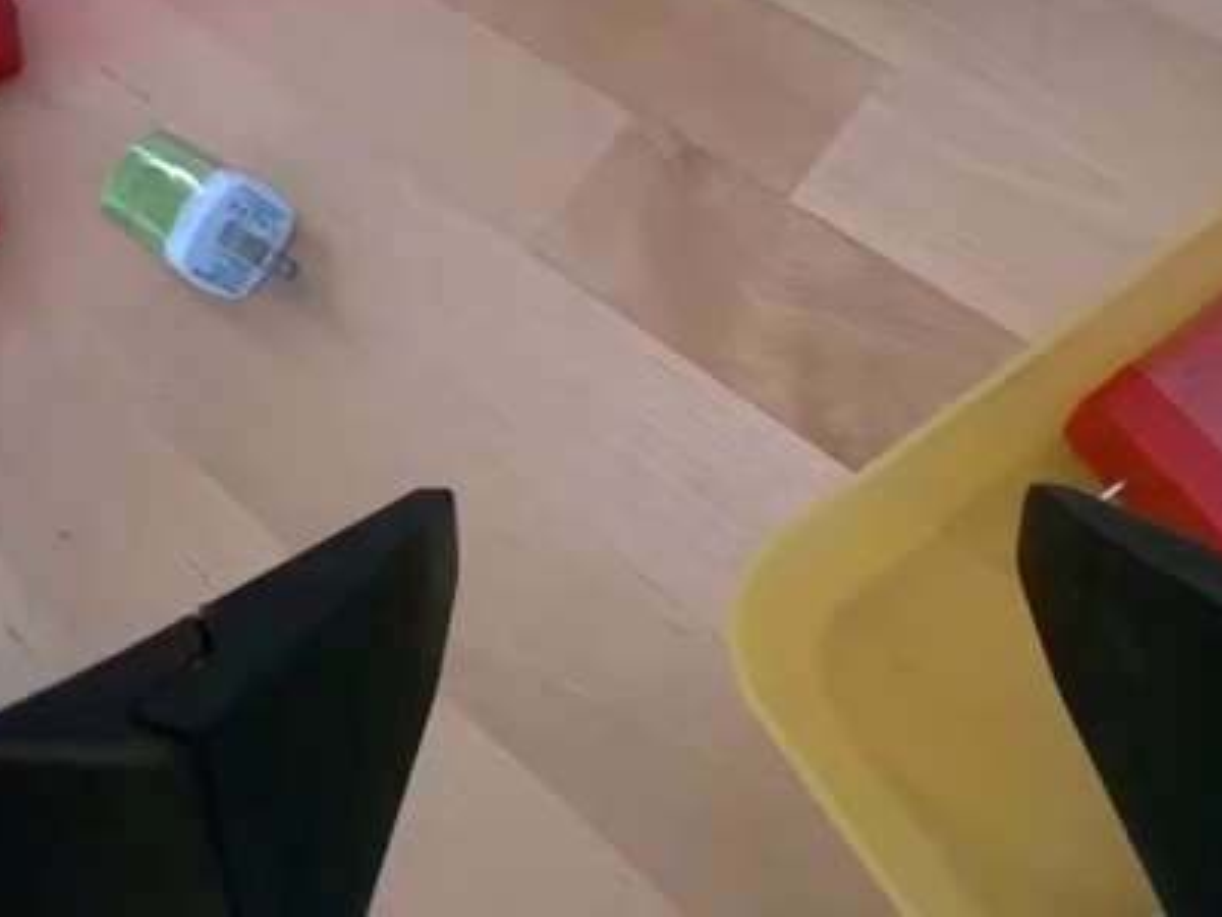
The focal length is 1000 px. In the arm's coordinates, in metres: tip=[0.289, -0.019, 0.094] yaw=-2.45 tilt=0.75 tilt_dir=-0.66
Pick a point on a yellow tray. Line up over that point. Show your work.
Yellow tray: pixel (911, 643)
Going straight down, the gripper lands at: (814, 637)
Error right in the image ≈ 0.020 m
Error up in the image ≈ -0.001 m
Image right, in the arm's axes = (cos(yaw), sin(yaw)) = (cos(-2.45), sin(-2.45)) = (-0.770, -0.638)
Image up, in the arm's axes = (-sin(yaw), cos(yaw)) = (0.638, -0.770)
Move = error right × image right + error up × image up = 0.020 × (-0.770, -0.638) + (-0.001) × (0.638, -0.770) = (-0.016, -0.012) m
Goal = tip + move = (0.289, -0.019) + (-0.016, -0.012) = (0.273, -0.031) m
Distance to move = √((-0.016)² + (-0.012)²) = 0.02000 m
Lined up already (within 0.02 m)? 0.02000 ≥ 0.02, so no
